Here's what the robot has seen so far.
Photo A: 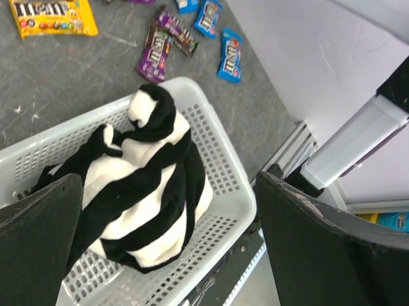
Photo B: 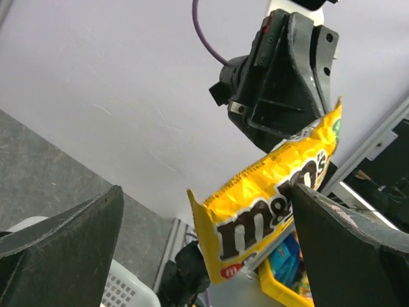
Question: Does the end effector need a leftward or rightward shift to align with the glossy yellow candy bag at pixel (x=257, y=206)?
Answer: right

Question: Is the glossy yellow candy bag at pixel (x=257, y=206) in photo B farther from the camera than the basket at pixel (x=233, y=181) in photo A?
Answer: No.

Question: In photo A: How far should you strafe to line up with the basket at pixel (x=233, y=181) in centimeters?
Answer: right by 11.0

